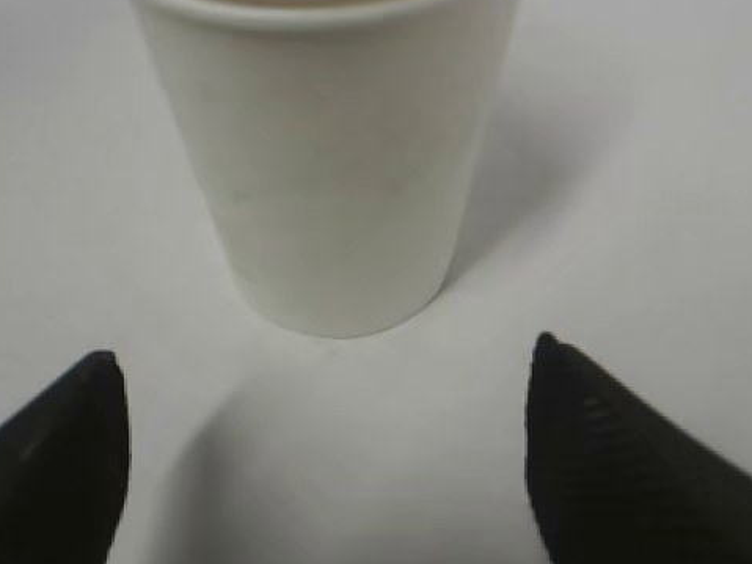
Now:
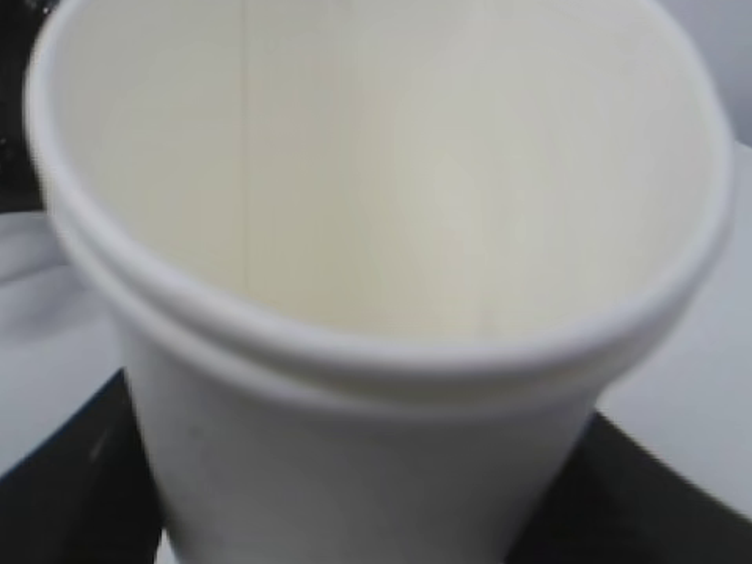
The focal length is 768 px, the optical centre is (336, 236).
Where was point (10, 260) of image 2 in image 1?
out of view
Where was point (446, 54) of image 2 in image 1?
out of view
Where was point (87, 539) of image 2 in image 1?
on the gripper
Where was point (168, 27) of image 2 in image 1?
out of view
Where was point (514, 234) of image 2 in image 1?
out of view
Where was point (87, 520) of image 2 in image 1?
on the gripper
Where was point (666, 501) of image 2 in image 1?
on the gripper
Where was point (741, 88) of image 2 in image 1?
out of view
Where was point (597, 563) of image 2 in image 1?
on the gripper
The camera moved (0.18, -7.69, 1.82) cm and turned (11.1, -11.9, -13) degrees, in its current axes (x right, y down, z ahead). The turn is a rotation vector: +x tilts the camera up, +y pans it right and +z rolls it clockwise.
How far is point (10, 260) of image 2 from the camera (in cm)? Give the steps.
Match in image 1: out of view, so can't triangulate
Depth ≈ 31.6 cm
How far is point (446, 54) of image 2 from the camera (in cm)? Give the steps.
Match in image 1: out of view, so can't triangulate
Depth ≈ 10.6 cm
